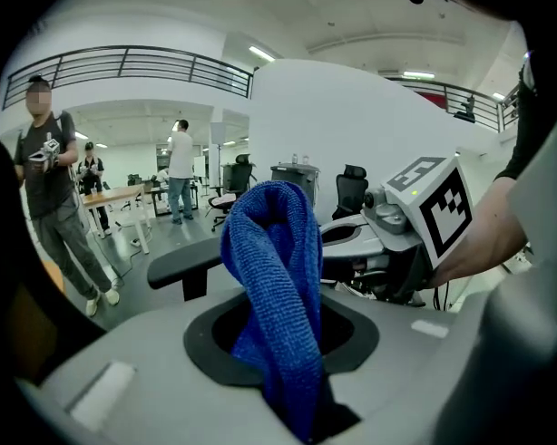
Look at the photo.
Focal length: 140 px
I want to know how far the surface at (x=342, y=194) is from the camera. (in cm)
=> 164.5 centimeters
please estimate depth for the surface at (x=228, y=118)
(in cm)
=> 309.0 centimeters
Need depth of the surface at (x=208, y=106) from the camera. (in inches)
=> 88.3 inches
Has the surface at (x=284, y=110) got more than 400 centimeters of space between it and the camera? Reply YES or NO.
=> NO
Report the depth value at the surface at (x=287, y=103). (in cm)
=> 211.9 centimeters
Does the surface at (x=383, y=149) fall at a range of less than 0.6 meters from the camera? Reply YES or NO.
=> NO
